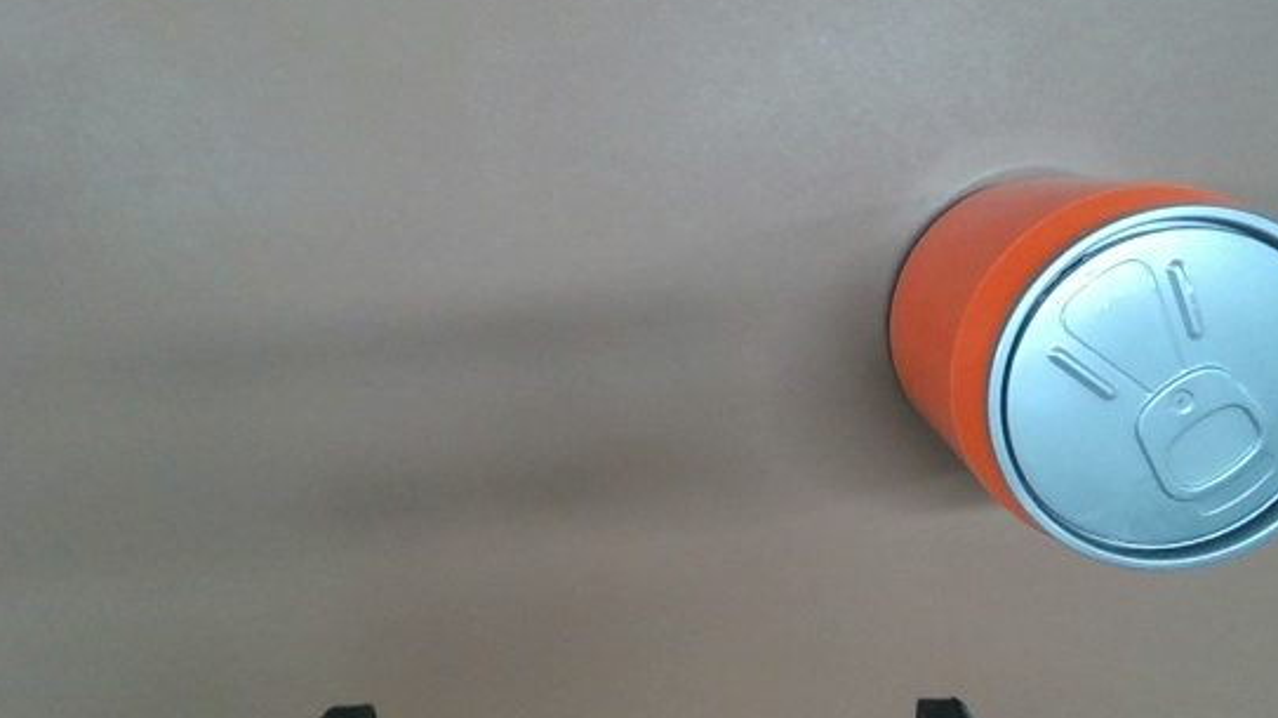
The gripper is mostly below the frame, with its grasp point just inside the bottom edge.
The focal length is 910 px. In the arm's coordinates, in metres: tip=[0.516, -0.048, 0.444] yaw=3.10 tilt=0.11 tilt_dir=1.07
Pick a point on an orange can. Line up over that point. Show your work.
Orange can: at (1135, 356)
Going straight down, the gripper lands at: (720, 325)
Gap right in the picture ≈ 0.186 m
Gap up in the picture ≈ 0.018 m (measured in the arm's xy plane; from this camera angle, the point appears below the landing spot)
Picture right, in the arm's axes = (cos(yaw), sin(yaw)) = (cos(3.10), sin(3.10)) = (-0.999, 0.042)
Picture up, in the arm's axes = (-sin(yaw), cos(yaw)) = (-0.042, -0.999)
Move = gap right × picture right + gap up × picture up = 0.186 × (-0.999, 0.042) + 0.018 × (-0.042, -0.999) = (-0.187, -0.010) m
Target = tip + move = (0.516, -0.048) + (-0.187, -0.010) = (0.329, -0.058) m
Distance to move = √((-0.187)² + (-0.010)²) = 0.187 m
Lined up before the move (within 0.02 m)? 0.187 ≥ 0.02, so no
